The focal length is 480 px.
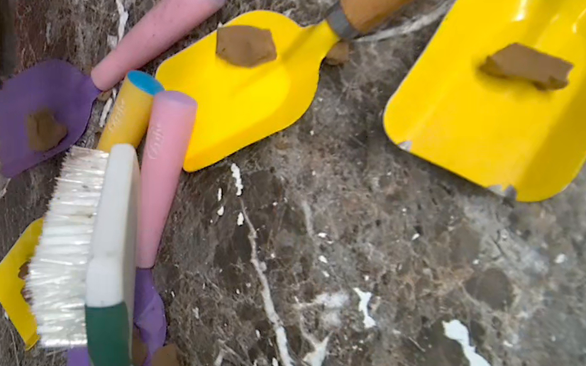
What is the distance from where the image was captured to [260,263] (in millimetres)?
276

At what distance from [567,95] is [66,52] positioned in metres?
0.293

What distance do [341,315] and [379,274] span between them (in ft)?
0.088

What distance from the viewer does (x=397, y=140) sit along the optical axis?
0.241m

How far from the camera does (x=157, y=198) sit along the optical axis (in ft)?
0.891

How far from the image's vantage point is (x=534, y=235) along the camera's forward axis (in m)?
0.244

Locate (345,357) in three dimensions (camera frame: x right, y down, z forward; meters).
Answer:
(0.024, 0.082, 0.259)

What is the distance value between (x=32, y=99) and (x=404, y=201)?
0.256m

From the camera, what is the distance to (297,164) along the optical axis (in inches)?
10.84

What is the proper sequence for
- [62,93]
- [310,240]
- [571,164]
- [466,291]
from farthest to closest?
[62,93]
[310,240]
[466,291]
[571,164]

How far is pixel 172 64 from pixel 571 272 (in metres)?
0.208

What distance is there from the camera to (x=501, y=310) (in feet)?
0.802

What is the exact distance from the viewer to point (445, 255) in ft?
0.827

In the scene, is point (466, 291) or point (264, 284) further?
point (264, 284)

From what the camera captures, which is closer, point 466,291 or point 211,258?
point 466,291

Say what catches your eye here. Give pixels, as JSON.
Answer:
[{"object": "brush", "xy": [69, 252]}]

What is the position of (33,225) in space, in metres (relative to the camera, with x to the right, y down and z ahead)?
(-0.185, 0.028, 0.312)

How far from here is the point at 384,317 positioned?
0.256 m
